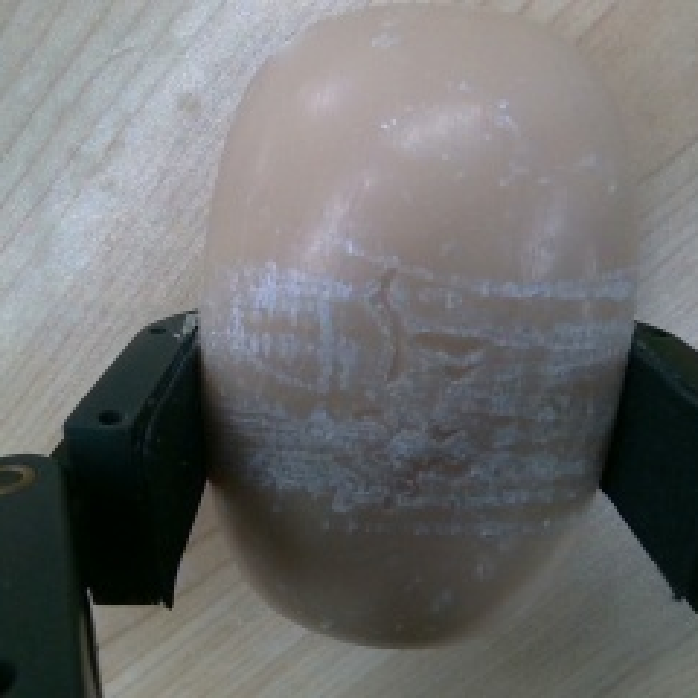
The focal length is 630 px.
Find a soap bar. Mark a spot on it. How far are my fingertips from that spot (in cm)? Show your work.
Where the fingertips would meet: at (391, 360), depth ≈ 11.2 cm
Soap bar: at (417, 318), depth ≈ 6.3 cm
Forward = object depth − fingertip depth = 6.3 − 11.2 = -4.9 cm
Right of the fingertips ≈ -0.2 cm
Down from the fingertips ≈ -0.5 cm
Distance = √(forward² + right² + down²) = √((-4.9)² + (-0.2)² + (-0.5)²) = 4.9 cm
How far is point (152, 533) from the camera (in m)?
0.068
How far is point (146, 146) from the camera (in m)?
0.096
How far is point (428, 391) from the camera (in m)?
0.066
